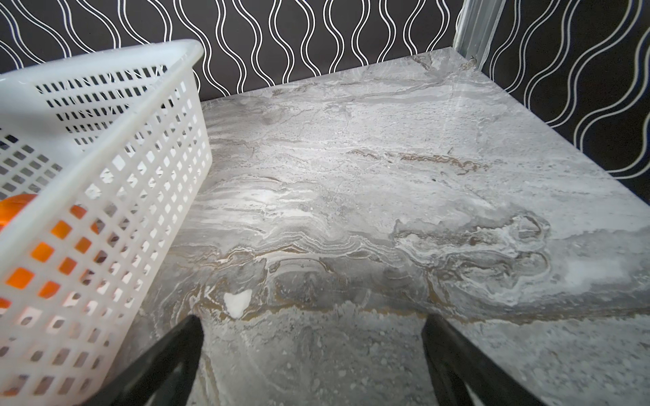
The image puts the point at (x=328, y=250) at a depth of one hundred seventy-four millimetres.
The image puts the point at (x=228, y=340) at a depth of one hundred forty-eight millimetres.
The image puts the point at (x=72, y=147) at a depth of two hundred seventy-four millimetres.
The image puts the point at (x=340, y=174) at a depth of two hundred seventeen millimetres.
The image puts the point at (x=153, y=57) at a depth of two hundred seventeen millimetres.
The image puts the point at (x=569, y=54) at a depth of two hundred eight millimetres.
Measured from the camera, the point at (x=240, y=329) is one hundred fifty millimetres away.
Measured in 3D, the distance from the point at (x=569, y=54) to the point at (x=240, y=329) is three hundred fifty-four millimetres.
